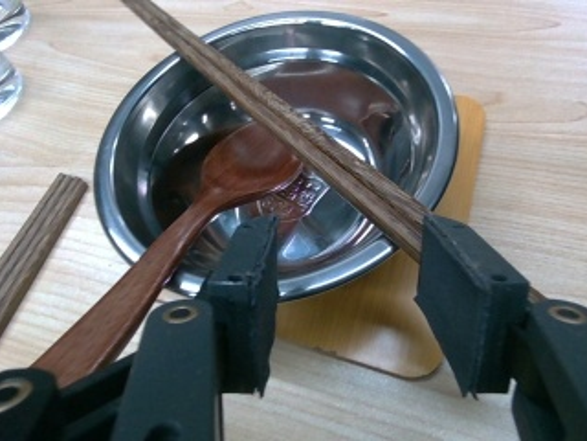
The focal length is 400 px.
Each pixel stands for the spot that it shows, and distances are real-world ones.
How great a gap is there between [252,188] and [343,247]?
4.5 centimetres

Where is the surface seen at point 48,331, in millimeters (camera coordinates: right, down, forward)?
(-109, 49, 183)

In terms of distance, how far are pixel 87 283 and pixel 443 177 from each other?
0.164 metres

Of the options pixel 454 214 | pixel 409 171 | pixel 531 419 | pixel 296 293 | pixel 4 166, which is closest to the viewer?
pixel 531 419

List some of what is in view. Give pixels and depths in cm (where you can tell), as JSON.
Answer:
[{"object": "steel bowl", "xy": [424, 101], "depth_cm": 14.7}, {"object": "spoon", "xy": [232, 175], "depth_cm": 16.8}, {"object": "chopsticks", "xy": [296, 124]}]

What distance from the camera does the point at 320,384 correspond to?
149mm

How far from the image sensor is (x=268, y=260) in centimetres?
8.6

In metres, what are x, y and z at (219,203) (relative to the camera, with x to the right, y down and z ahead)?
(-0.027, -0.006, 0.147)

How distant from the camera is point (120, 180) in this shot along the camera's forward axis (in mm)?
155

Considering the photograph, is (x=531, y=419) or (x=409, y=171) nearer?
(x=531, y=419)

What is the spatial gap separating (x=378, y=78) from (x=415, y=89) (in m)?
0.023

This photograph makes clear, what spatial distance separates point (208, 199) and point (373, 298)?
0.075 metres

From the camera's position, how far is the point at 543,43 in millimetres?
210

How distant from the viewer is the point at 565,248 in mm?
156

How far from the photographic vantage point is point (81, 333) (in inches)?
4.02

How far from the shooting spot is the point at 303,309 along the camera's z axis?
16.1 centimetres

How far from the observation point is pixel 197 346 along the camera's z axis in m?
0.062

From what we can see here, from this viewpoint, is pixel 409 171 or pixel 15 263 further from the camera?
pixel 15 263
